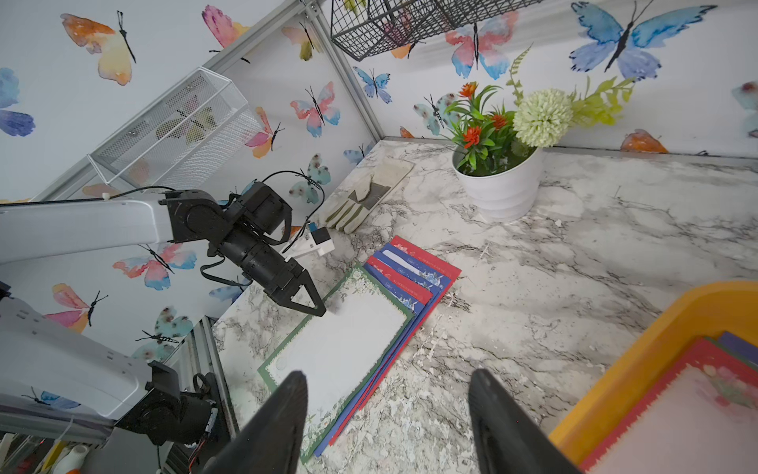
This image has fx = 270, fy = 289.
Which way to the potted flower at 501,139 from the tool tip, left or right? I'm going with right.
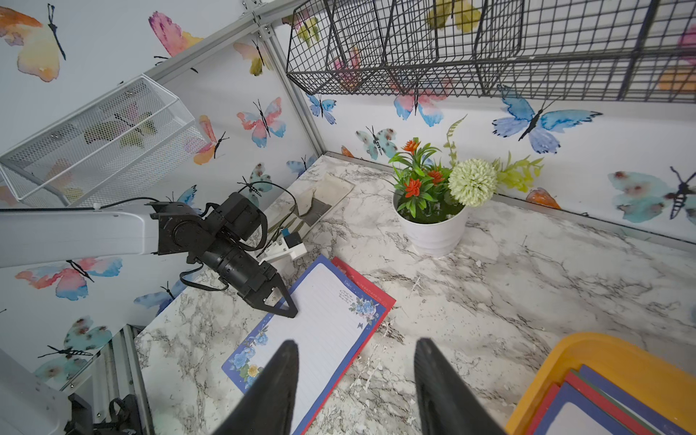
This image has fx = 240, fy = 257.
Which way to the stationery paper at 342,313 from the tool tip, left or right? I'm going with left.
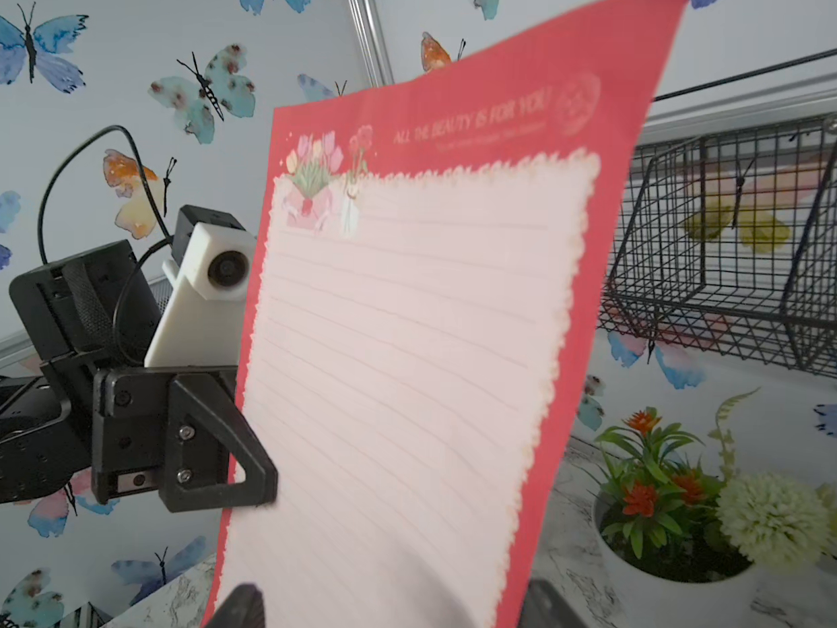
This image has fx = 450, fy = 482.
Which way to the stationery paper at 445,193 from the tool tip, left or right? I'm going with right.
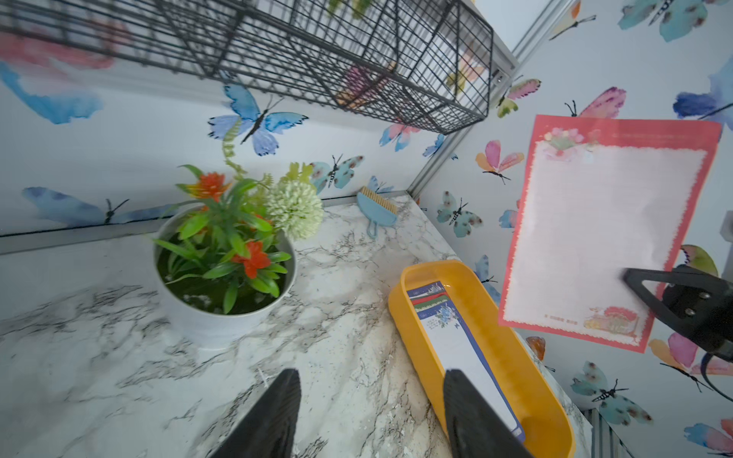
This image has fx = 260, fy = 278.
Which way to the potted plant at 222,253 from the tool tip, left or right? I'm going with left.
